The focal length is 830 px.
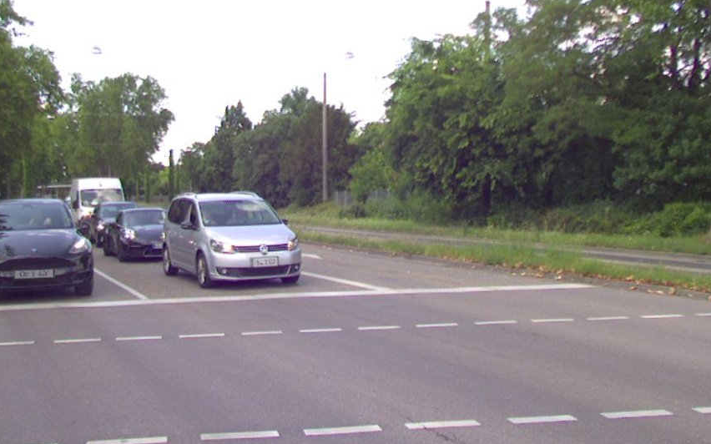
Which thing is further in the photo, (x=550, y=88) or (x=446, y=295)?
(x=550, y=88)

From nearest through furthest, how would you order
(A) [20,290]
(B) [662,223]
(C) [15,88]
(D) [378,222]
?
(A) [20,290], (B) [662,223], (C) [15,88], (D) [378,222]

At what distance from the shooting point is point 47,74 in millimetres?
43771

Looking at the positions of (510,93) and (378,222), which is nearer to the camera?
(510,93)

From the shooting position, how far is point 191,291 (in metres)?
14.0

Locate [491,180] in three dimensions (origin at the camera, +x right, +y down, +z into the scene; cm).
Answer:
(576, -174, 3659)

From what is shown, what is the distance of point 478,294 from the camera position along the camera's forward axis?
1314 centimetres

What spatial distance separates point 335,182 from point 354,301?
55970 millimetres

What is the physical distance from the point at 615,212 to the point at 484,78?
7216 mm

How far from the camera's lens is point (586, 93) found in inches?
1377

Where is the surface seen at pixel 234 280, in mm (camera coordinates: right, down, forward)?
(-1985, 932, 13544)

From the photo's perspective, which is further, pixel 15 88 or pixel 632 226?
pixel 15 88

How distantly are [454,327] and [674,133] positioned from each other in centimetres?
2226

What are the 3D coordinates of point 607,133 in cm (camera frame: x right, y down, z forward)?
(875, -305, 3034)

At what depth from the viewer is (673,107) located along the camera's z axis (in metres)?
29.6

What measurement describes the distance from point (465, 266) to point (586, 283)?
3.65 m

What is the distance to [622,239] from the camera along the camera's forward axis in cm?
2744

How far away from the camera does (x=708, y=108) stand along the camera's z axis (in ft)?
98.6

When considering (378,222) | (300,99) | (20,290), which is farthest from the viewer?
(300,99)

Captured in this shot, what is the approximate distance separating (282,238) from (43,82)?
108ft

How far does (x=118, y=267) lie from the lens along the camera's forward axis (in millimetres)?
19714

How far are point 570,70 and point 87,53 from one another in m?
19.9

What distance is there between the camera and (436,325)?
9960 millimetres
